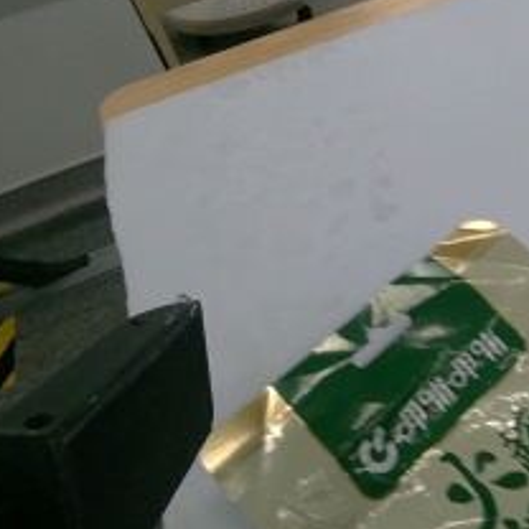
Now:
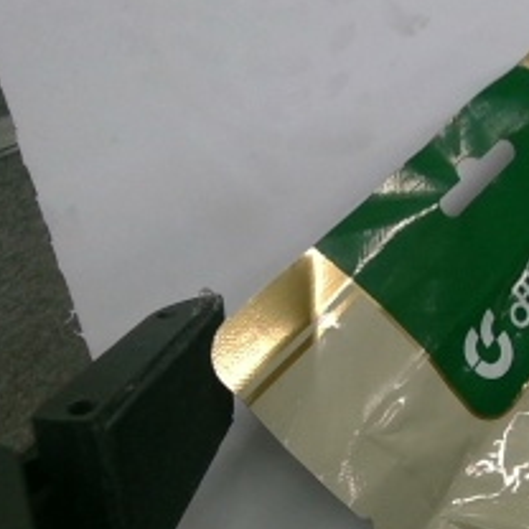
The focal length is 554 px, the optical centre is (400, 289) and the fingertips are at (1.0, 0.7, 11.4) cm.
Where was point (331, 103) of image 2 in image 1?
[322, 273]
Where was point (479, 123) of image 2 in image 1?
[386, 302]
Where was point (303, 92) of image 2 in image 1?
[305, 266]
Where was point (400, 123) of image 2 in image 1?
[362, 289]
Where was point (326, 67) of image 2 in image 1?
[323, 246]
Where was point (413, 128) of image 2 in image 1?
[364, 295]
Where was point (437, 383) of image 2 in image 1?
[339, 474]
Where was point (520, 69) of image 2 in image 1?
[427, 260]
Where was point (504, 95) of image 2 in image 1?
[408, 281]
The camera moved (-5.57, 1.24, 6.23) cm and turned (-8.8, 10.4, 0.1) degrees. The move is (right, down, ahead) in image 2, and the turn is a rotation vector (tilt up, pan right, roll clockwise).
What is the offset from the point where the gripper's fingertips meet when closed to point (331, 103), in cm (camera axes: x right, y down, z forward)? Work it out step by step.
Same point in image 1: (322, 273)
Lens distortion: small
Corrected for the turn = (322, 273) rotated by (8.8, -10.4, -0.1) degrees = (213, 184)
Disparity in x = 213 − 331 = -118 px
Pixels from centre = 213 − 400 = -187 px
Depth = (focal length × move right − pixels from centre × move ahead) / disparity = (554 × (-5.57) − (-187) × 6.23) / (-118) = (-3085.78 − (-1165.01)) / (-118) = -1920.77 / (-118) = 16.3 cm
Right of the camera = (x − centre x) × depth / focal length = (331 − 400) × 16.3 / 554 = -2.0 cm
Down from the camera = (y − centre y) × depth / focal length = (103 − 289) × 16.3 / 554 = -5.5 cm
Offset = (right, down, depth) − fingertips = (-2.0, -5.5, 16.3) − (1.0, 0.7, 11.4) = (-3.0, -6.2, 4.9) cm
Would closing now pinch that exact spot? no
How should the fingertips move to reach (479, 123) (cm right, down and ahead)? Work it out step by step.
Same point in image 1: (386, 302)
Lens distortion: small
Corrected for the turn = (386, 302) rotated by (8.8, -10.4, -0.1) degrees = (283, 216)
Disparity in x = 283 − 479 = -196 px
Pixels from centre = 283 − 400 = -117 px
Depth = (focal length × move right − pixels from centre × move ahead) / disparity = (554 × (-5.57) − (-117) × 6.23) / (-196) = (-3085.78 − (-728.91)) / (-196) = -2356.87 / (-196) = 12.0 cm
Right of the camera = (x − centre x) × depth / focal length = (479 − 400) × 12.0 / 554 = 1.7 cm
Down from the camera = (y − centre y) × depth / focal length = (123 − 289) × 12.0 / 554 = -3.6 cm
Offset = (right, down, depth) − fingertips = (1.7, -3.6, 12.0) − (1.0, 0.7, 11.4) = (0.7, -4.3, 0.6) cm
Would closing now pinch that exact spot? no
